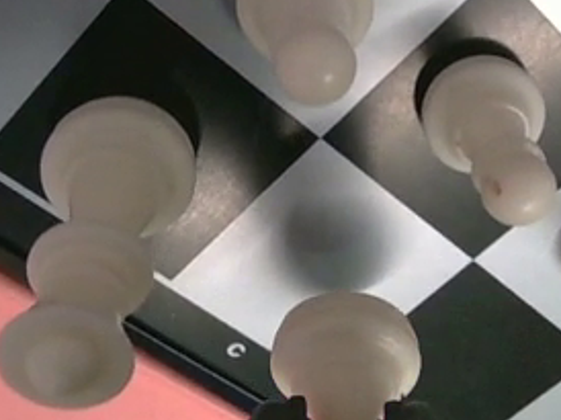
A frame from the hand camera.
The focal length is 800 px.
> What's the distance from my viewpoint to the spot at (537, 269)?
12.0 centimeters
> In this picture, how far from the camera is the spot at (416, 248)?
11.7 centimeters
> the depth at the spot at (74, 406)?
7.6 centimeters
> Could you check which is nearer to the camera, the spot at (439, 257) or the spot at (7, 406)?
The spot at (439, 257)
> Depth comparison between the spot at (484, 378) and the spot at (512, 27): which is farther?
The spot at (484, 378)
